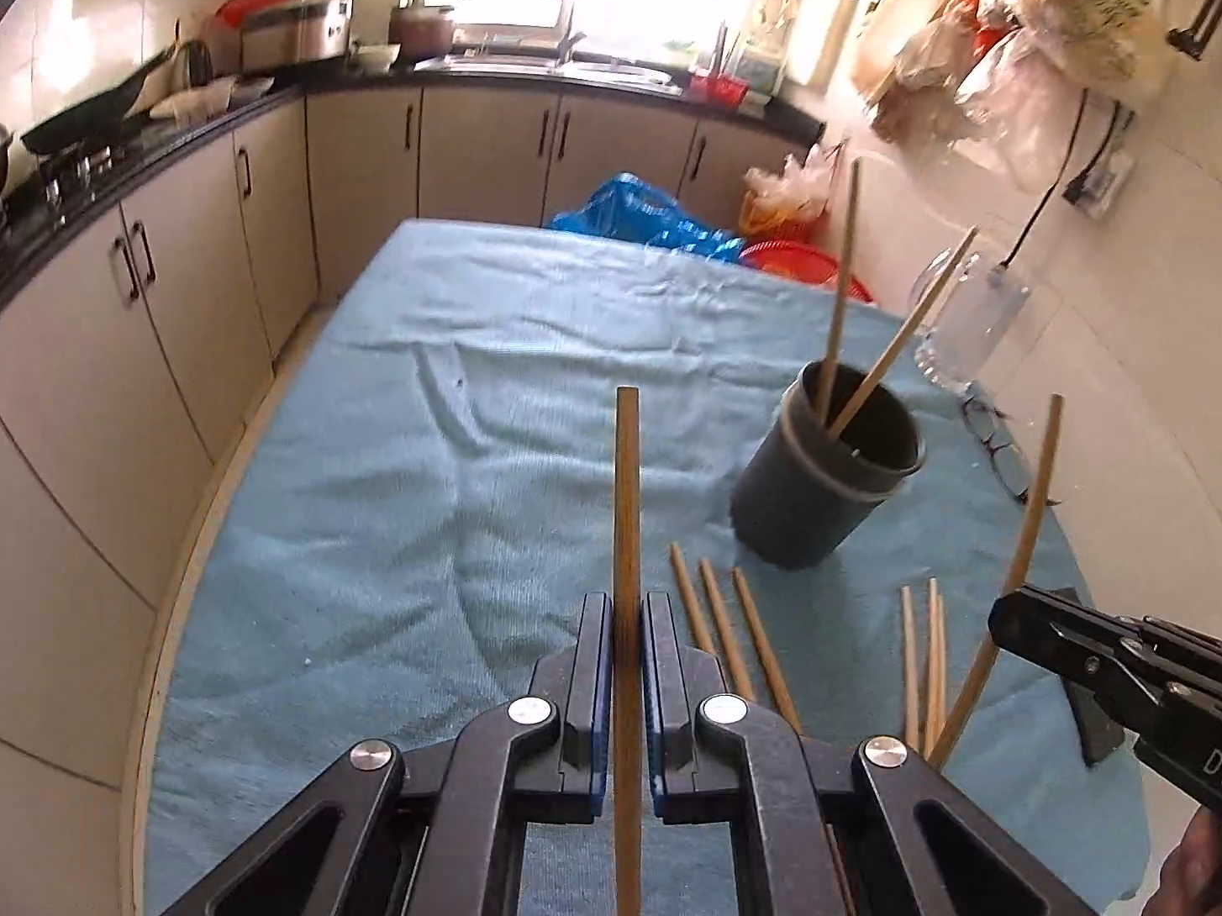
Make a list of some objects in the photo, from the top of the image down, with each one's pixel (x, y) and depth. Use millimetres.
1. white plastic bag: [800, 194]; 1046 mm
2. blue plastic bag: [627, 208]; 821 mm
3. red plastic bowl: [793, 260]; 916 mm
4. eyeglasses: [984, 420]; 473 mm
5. dark gray cup: [803, 492]; 253 mm

